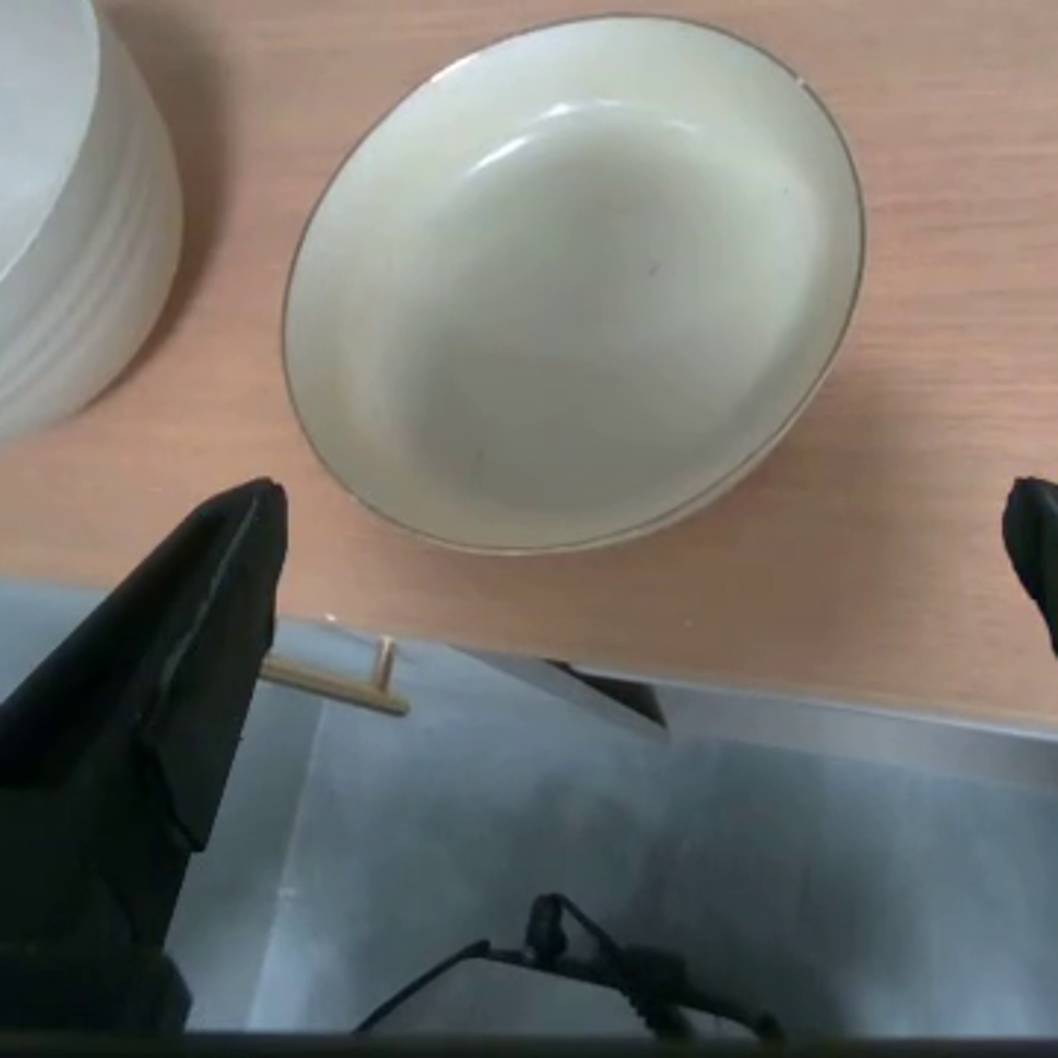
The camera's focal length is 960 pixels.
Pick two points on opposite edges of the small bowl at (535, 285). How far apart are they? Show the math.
Actual size ≈ 15.3 cm
Opposite edges: (289, 285), (856, 285)
Size in pixels = 856 − 289 = 567 px
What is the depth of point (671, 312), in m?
0.277
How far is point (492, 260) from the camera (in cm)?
30.1
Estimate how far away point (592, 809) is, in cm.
101.5
